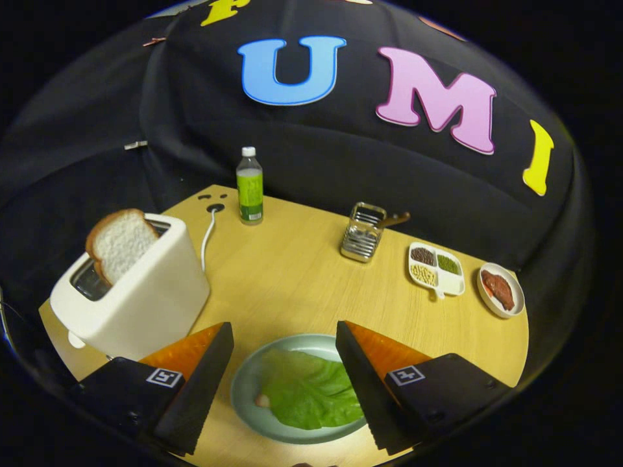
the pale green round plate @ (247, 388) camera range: 18.5 cm
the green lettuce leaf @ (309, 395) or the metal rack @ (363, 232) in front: The green lettuce leaf
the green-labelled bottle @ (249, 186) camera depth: 46.5 cm
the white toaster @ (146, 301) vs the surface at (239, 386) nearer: The white toaster @ (146, 301)
